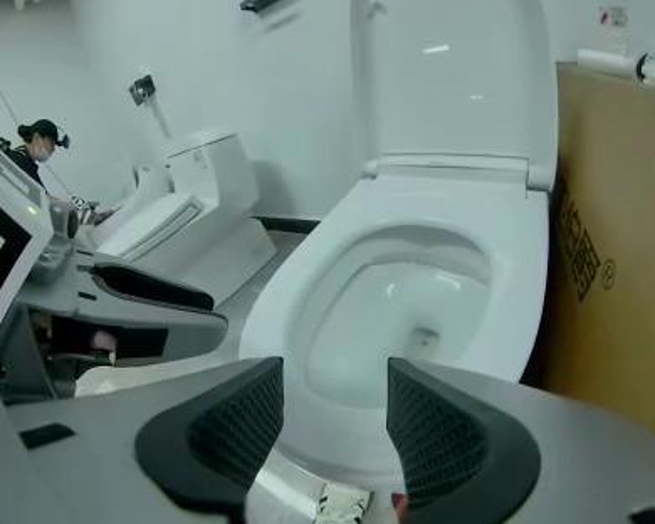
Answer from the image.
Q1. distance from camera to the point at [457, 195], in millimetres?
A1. About 394 millimetres

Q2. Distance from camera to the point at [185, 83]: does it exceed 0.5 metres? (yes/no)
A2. Yes

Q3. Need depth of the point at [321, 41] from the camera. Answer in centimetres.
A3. About 63.5 centimetres

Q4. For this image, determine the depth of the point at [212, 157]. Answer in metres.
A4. About 0.834 metres

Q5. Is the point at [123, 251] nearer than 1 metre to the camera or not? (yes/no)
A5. Yes

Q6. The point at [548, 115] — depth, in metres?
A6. About 0.273 metres

